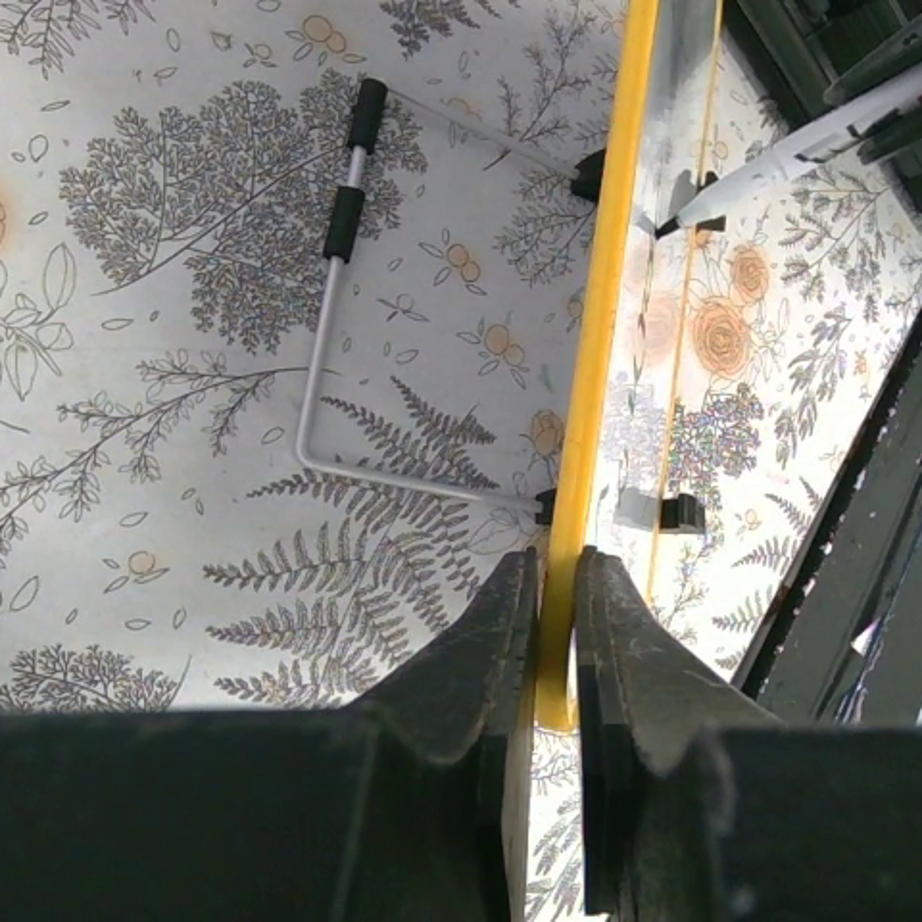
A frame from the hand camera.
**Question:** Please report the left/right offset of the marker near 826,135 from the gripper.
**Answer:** Right by 62 millimeters.

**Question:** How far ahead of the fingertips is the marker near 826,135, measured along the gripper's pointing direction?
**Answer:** 106 millimeters.

